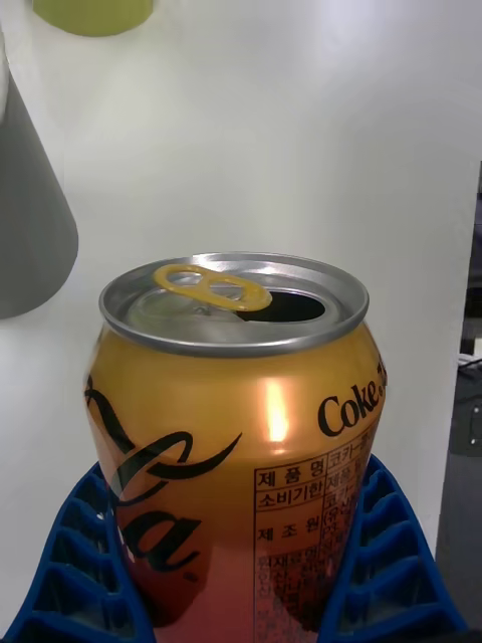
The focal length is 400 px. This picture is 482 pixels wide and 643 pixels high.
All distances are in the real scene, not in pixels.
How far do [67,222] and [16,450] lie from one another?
218 millimetres

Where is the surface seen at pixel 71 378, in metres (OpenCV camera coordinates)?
(-0.165, 0.053, 0.386)

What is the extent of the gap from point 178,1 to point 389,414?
542 mm

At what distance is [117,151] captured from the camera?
1.402ft

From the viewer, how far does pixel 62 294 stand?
0.396m

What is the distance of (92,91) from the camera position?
434 mm

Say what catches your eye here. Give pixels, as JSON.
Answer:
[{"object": "can", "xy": [237, 443]}]

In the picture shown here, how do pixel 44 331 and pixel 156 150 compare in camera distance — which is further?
pixel 156 150

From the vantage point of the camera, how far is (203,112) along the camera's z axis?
45.0 centimetres

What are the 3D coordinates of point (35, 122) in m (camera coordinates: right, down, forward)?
(-0.218, -0.216, 0.419)

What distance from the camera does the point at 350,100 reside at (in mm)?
484

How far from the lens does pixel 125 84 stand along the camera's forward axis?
0.440 metres

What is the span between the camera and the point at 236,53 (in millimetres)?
468

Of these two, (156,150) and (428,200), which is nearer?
(156,150)

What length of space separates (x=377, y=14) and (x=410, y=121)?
0.151 m

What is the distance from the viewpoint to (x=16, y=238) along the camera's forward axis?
0.254 m

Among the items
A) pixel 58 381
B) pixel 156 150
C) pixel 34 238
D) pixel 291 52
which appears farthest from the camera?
pixel 291 52

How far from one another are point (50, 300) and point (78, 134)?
18.5cm
